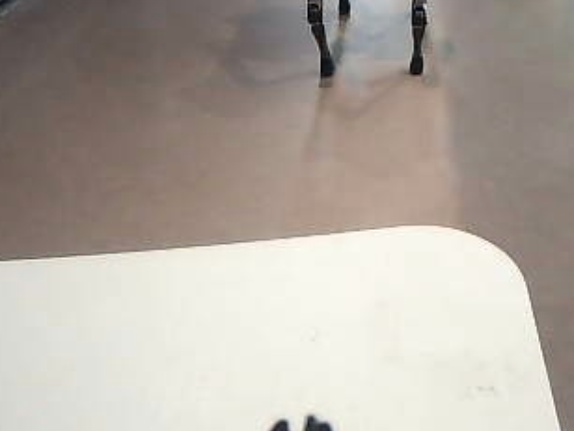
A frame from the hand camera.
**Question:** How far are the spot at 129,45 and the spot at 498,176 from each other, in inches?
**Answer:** 54.0in

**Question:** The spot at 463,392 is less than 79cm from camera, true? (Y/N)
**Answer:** Y

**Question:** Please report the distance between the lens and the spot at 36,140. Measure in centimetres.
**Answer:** 222.8cm

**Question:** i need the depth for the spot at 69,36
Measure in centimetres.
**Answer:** 285.6cm

